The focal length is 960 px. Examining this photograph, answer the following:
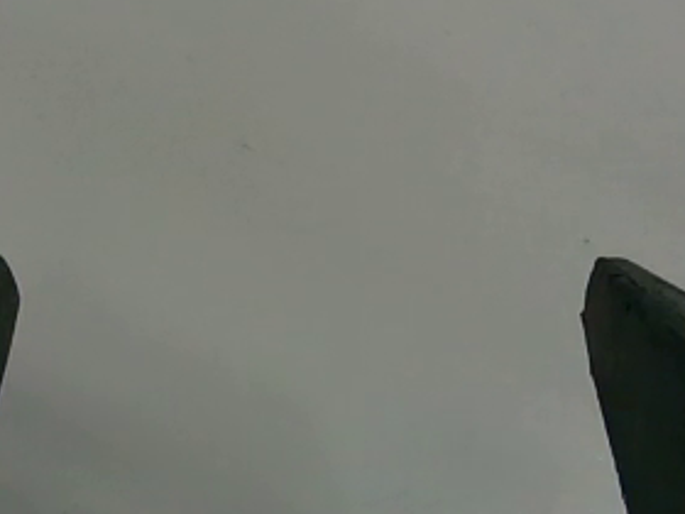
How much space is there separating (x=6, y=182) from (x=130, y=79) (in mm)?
62

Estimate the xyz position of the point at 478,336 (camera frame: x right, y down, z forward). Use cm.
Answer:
(4.8, 2.7, 34.2)

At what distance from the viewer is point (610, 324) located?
0.455 feet

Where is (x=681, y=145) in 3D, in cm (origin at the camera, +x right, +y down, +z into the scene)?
(13.0, -4.3, 36.5)

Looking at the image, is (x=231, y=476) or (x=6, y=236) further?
(x=6, y=236)

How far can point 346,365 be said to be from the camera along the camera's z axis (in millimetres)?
339

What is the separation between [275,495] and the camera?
0.325 meters

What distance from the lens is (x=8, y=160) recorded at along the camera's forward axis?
14.26 inches

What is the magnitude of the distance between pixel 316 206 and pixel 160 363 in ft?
0.262

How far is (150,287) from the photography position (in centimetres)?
34.7

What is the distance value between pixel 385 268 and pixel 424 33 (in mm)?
100

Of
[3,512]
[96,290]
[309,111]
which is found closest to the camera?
[3,512]

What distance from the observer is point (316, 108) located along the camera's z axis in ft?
1.210

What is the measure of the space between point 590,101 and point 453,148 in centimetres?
5.8

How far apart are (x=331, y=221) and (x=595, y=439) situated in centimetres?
11.9

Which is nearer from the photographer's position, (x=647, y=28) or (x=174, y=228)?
(x=174, y=228)

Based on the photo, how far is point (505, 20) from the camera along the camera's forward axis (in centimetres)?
38.1

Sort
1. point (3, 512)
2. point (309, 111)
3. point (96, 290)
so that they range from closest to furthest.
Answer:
point (3, 512) → point (96, 290) → point (309, 111)

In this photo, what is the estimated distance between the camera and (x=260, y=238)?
353 millimetres

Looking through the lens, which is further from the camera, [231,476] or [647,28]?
[647,28]

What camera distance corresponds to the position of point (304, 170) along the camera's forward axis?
0.361 m

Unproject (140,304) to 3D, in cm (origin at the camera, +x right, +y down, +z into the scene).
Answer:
(-7.2, 1.7, 34.5)

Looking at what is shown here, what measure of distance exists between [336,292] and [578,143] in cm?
11.0
